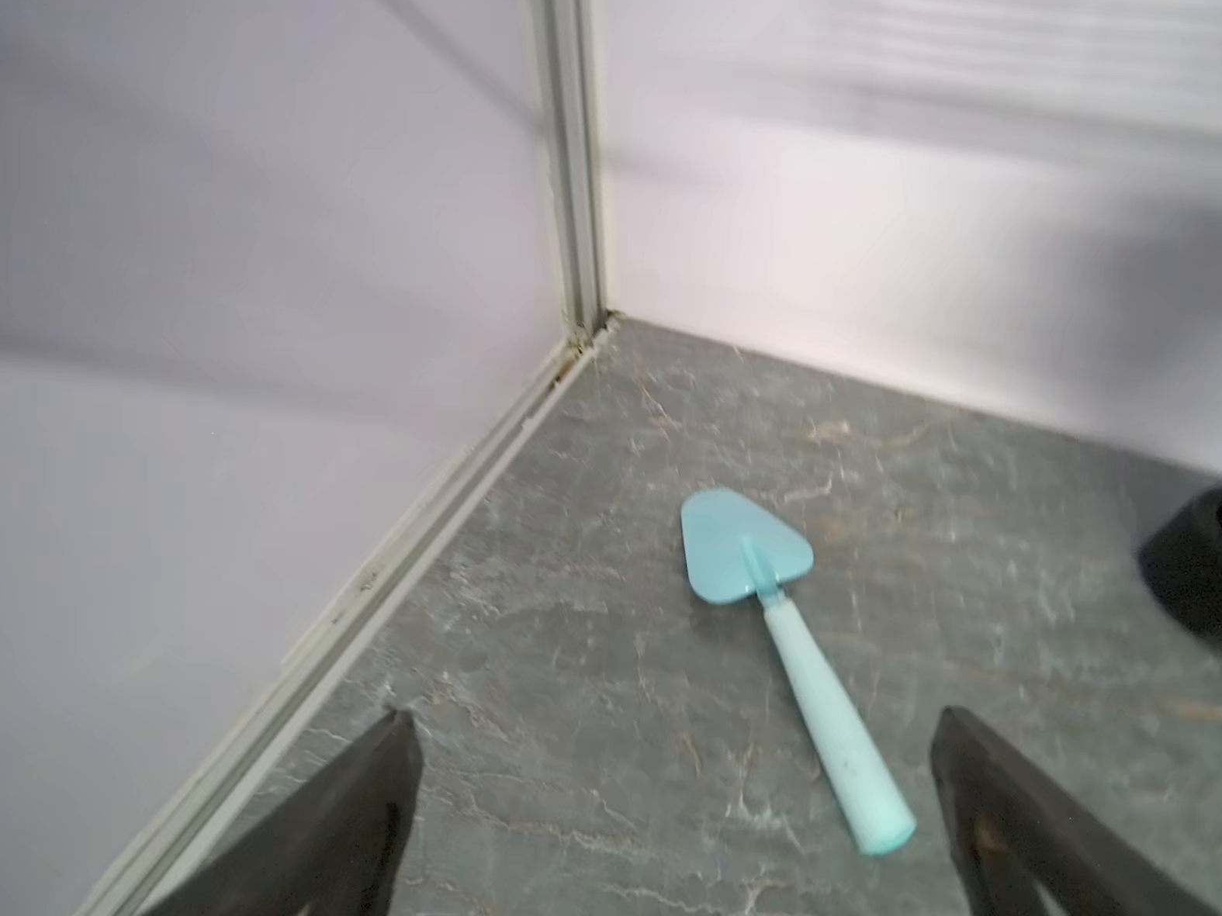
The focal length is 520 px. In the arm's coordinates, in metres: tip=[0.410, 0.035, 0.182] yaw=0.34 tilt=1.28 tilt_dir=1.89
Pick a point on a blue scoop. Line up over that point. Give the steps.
Blue scoop: at (783, 623)
Going straight down, the gripper lands at: (645, 906)
Gap right in the picture ≈ 0.069 m
Gap up in the picture ≈ 0.103 m
Picture right, in the arm's axes = (cos(yaw), sin(yaw)) = (cos(0.34), sin(0.34)) = (0.943, 0.333)
Picture up, in the arm's axes = (-sin(yaw), cos(yaw)) = (-0.333, 0.943)
Move = gap right · picture right + gap up · picture up = 0.069 · (0.943, 0.333) + 0.103 · (-0.333, 0.943) = (0.031, 0.120) m
Target = tip + move = (0.410, 0.035) + (0.031, 0.120) = (0.441, 0.155) m
Length of the move = √(0.031² + 0.120²) = 0.124 m
Lined up to begin with (within 0.02 m)? 0.124 ≥ 0.02, so no
